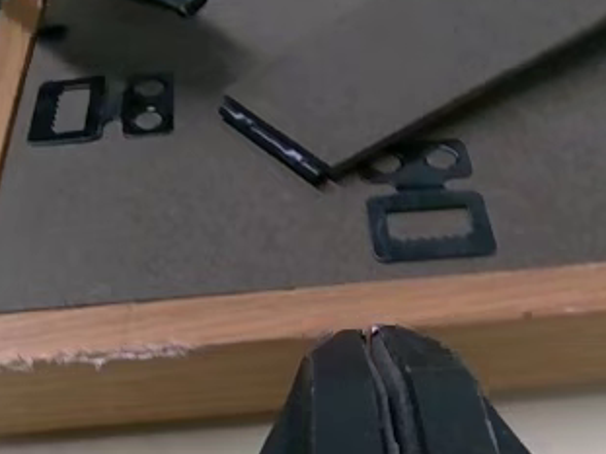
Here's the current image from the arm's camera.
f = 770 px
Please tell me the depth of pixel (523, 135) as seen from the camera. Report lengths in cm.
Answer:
~14.7 cm
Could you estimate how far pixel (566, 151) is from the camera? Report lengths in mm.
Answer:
~144 mm
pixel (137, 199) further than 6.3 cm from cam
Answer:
yes
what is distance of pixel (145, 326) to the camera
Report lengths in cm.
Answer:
~11.6 cm
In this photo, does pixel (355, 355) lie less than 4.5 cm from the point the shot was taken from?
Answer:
no
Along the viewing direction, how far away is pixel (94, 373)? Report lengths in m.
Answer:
~0.114 m
